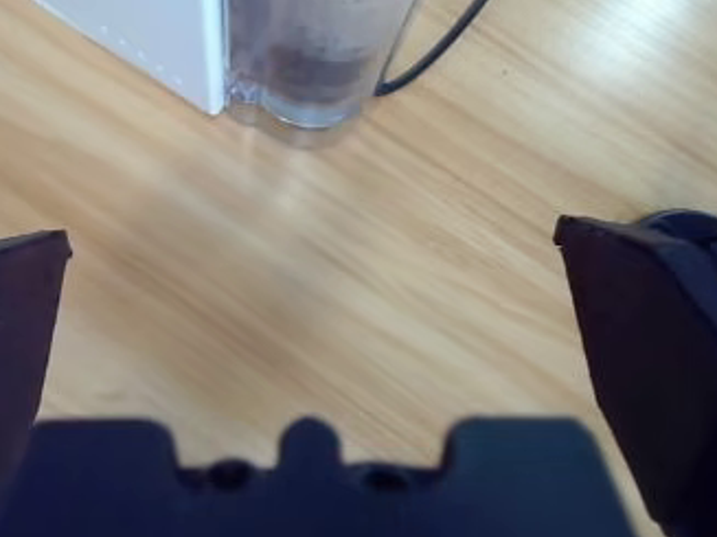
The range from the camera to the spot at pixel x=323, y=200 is 0.360m.
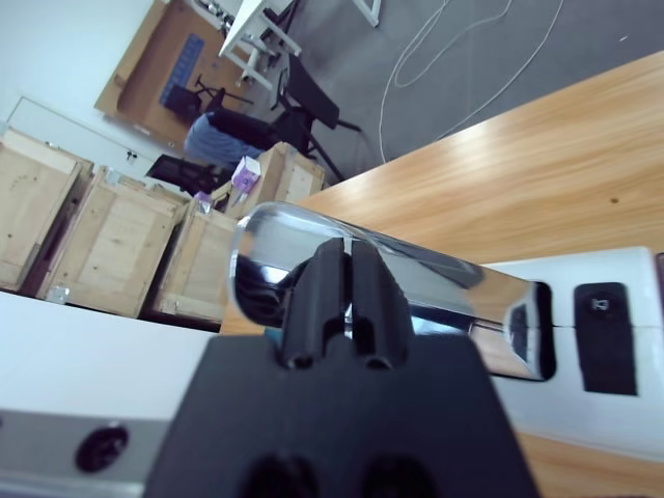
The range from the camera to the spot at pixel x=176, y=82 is 3.538m.
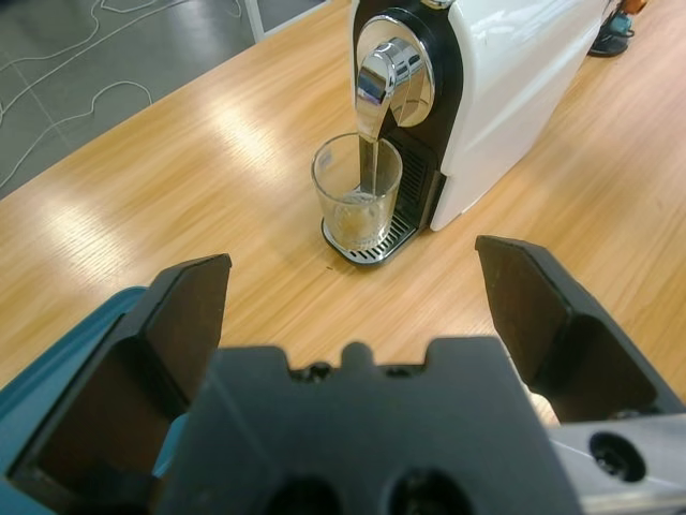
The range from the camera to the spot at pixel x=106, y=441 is 0.064m.
